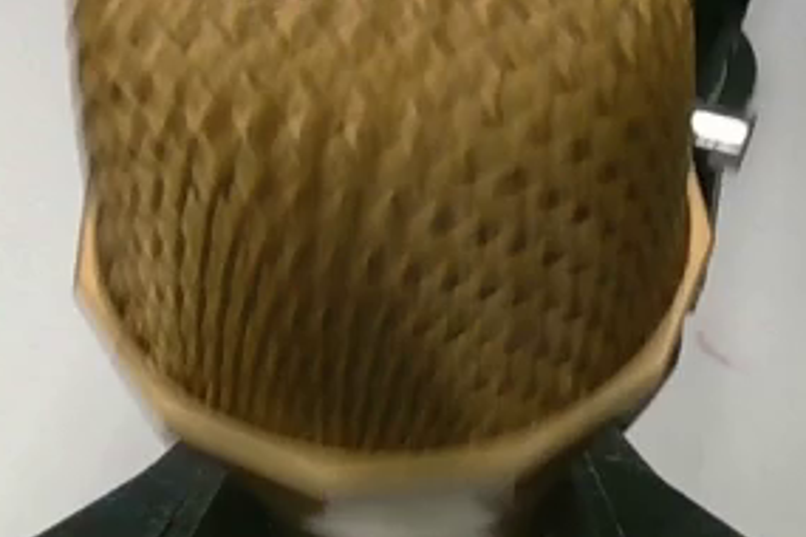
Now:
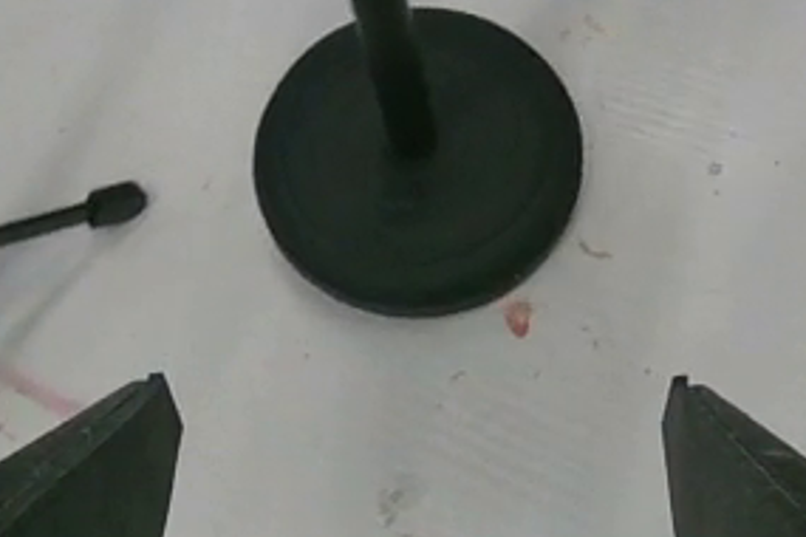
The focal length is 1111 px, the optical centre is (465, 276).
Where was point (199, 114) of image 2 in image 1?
out of view
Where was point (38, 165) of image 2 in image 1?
out of view
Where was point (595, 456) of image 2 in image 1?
out of view
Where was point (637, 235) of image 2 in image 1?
out of view
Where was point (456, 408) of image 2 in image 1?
out of view
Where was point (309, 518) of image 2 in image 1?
out of view
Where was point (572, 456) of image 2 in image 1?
out of view
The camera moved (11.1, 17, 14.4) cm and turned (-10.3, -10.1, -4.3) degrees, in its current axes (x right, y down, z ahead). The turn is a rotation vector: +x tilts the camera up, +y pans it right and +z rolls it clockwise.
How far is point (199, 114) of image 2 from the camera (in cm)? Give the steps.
Same point in image 1: out of view, so can't triangulate
Depth by eye ~ 42.3 cm
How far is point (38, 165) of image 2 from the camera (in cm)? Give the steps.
Same point in image 1: out of view, so can't triangulate
Depth by eye ~ 42.4 cm
